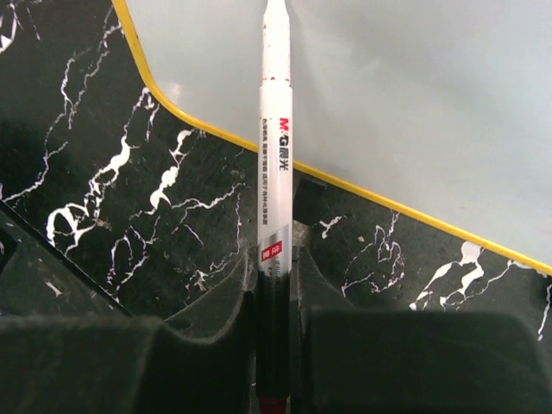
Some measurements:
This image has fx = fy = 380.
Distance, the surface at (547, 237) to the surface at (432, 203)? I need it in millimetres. 50 mm
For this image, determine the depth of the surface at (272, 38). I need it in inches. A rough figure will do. 4 in
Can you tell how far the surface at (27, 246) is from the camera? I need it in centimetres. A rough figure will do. 26 cm
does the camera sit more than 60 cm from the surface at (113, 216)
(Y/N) N
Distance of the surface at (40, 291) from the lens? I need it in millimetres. 267 mm
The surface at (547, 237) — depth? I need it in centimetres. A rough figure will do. 15 cm
